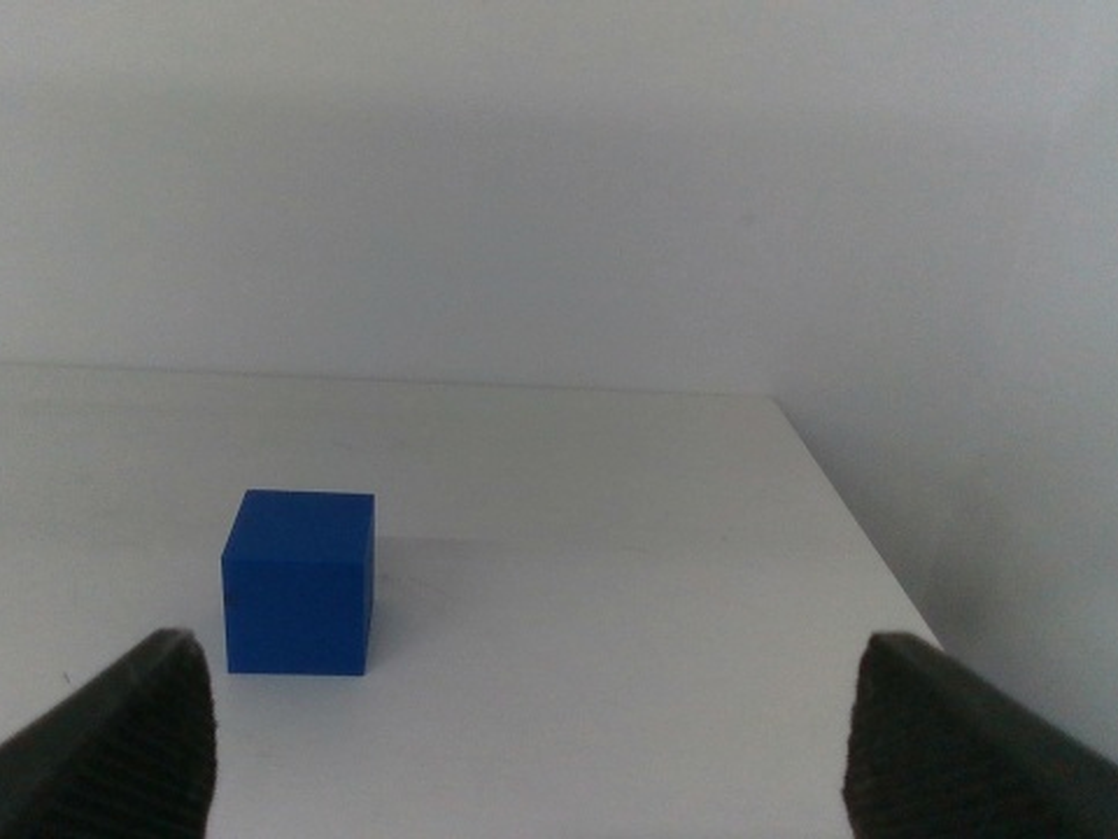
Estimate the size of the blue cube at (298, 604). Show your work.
Physical span ≈ 6.9 cm
Opposite edges: (298, 492), (298, 674)
Span in pixels = 674 − 492 = 182 px
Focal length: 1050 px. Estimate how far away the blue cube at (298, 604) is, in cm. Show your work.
Distance from the camera = focal length × physical span ÷ span in pixels = 1050 × 6.9 ÷ 182 = 39.8 cm
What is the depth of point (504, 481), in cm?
55.0
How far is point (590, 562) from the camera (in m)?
0.479
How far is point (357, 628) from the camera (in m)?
0.384
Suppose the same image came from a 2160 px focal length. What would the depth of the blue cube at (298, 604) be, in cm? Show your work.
Distance from the camera = focal length × physical span ÷ span in pixels = 2160 × 6.9 ÷ 182 = 81.9 cm
